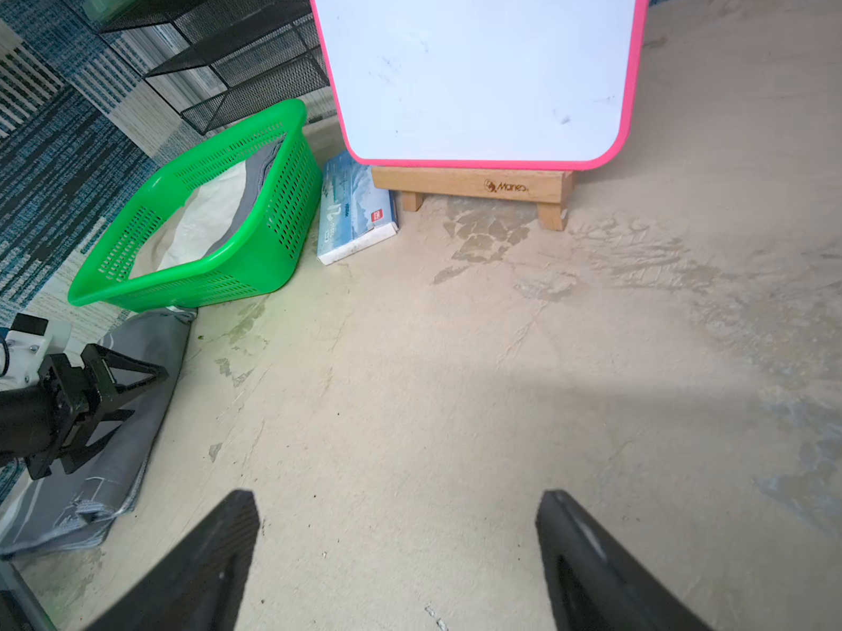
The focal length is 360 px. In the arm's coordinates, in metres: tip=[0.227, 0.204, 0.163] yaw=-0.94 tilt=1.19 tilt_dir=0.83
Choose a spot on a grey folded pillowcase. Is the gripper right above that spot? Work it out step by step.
Grey folded pillowcase: at (114, 480)
Where the gripper would land: (517, 571)
Error right in the image ~ -0.393 m
Error up in the image ~ 0.082 m
Image right, in the arm's axes = (cos(yaw), sin(yaw)) = (cos(-0.94), sin(-0.94)) = (0.590, -0.808)
Image up, in the arm's axes = (-sin(yaw), cos(yaw)) = (0.808, 0.590)
Move = error right * image right + error up * image up = -0.393 * (0.590, -0.808) + 0.082 * (0.808, 0.590) = (-0.166, 0.366) m
New position = tip + move = (0.227, 0.204) + (-0.166, 0.366) = (0.061, 0.570) m
Length of the move = sqrt((-0.166)**2 + 0.366**2) = 0.402 m
Lined up (within 0.02 m)? 0.402 >= 0.02, so no
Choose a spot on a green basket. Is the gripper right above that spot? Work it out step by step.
Green basket: at (223, 284)
Where the gripper would land: (517, 571)
Error right in the image ~ -0.269 m
Error up in the image ~ 0.257 m
Image right, in the arm's axes = (cos(yaw), sin(yaw)) = (cos(-0.94), sin(-0.94)) = (0.590, -0.808)
Image up, in the arm's axes = (-sin(yaw), cos(yaw)) = (0.808, 0.590)
Move = error right * image right + error up * image up = -0.269 * (0.590, -0.808) + 0.257 * (0.808, 0.590) = (0.049, 0.369) m
New position = tip + move = (0.227, 0.204) + (0.049, 0.369) = (0.276, 0.573) m
Length of the move = sqrt(0.049**2 + 0.369**2) = 0.372 m
Lined up (within 0.02 m)? 0.372 >= 0.02, so no
